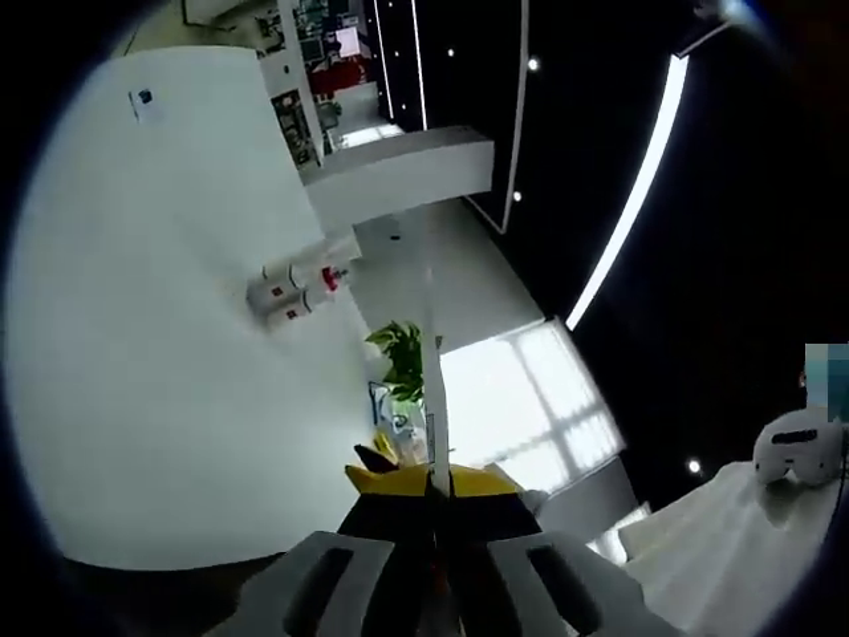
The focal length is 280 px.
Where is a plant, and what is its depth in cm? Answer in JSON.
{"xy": [399, 341], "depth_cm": 126.0}
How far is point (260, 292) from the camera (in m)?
0.35
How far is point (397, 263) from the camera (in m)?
3.29
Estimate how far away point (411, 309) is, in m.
3.03
